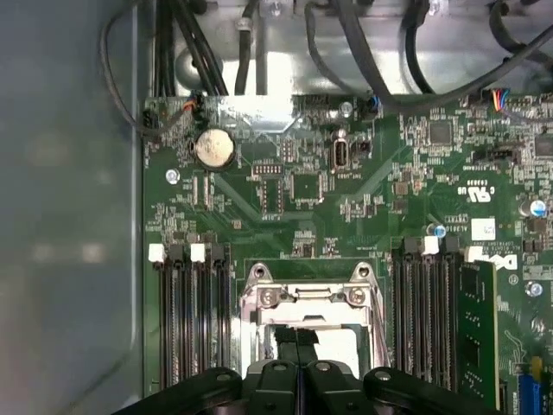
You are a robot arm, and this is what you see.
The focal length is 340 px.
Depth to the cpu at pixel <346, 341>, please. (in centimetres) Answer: 17.7 cm
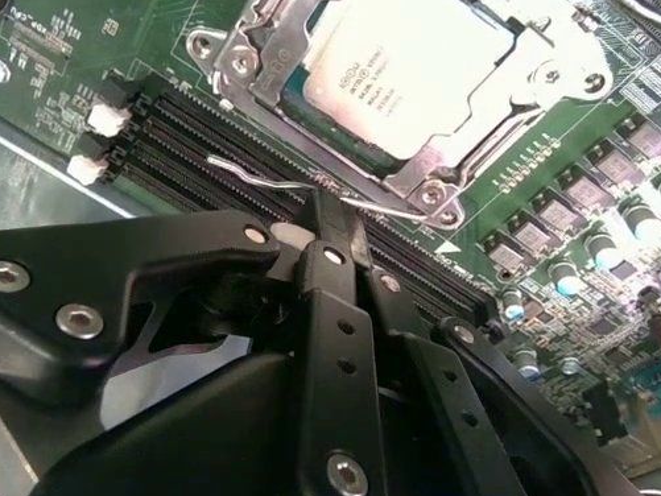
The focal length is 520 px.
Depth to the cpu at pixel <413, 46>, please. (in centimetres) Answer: 13.9 cm
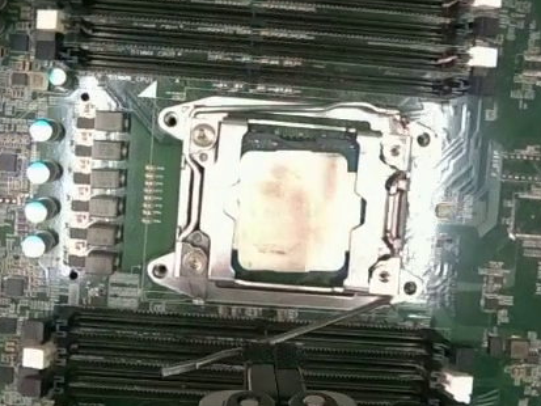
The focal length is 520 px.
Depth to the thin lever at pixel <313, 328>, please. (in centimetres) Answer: 20.2 cm
